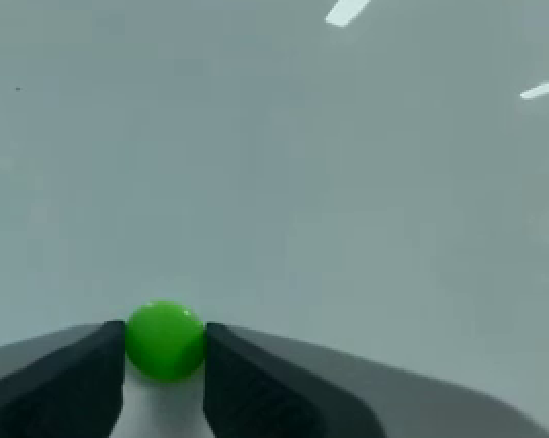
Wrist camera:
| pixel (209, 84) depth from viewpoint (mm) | 132 |
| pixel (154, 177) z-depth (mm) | 124 |
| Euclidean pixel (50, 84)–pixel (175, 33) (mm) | 68 |
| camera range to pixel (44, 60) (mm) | 109 |
